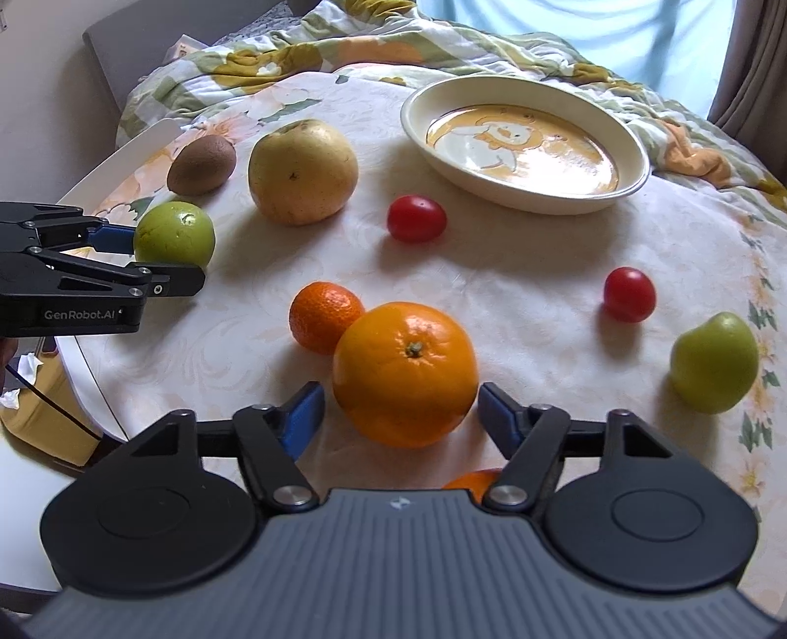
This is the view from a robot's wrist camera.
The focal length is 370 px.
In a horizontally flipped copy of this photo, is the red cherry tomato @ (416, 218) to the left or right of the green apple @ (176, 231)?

Left

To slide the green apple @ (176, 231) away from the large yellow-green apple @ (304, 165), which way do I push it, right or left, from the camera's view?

Left

